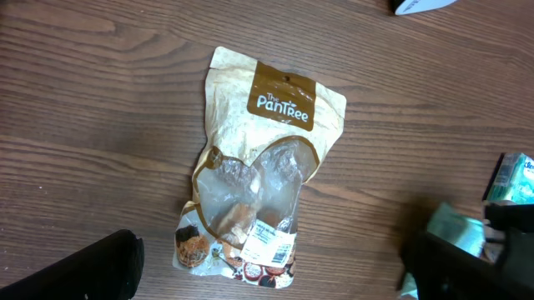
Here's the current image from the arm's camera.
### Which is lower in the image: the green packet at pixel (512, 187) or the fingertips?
In the image, the fingertips appear lower than the green packet at pixel (512, 187).

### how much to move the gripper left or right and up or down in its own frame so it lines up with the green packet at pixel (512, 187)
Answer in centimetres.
The alignment correction needed for the green packet at pixel (512, 187) in the tool frame is 31.3 centimetres to the right and 12.0 centimetres down.

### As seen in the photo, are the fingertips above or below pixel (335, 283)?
In the photo, the fingertips are above pixel (335, 283).

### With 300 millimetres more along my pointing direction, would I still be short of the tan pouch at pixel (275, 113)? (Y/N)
N

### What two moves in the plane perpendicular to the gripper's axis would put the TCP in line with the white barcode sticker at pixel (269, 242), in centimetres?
Go 0.3 centimetres to the right and 12.6 centimetres down.

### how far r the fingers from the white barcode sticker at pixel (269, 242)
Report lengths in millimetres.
180 millimetres from the fingertips.

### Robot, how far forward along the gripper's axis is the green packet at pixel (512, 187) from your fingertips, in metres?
0.218 metres forward.

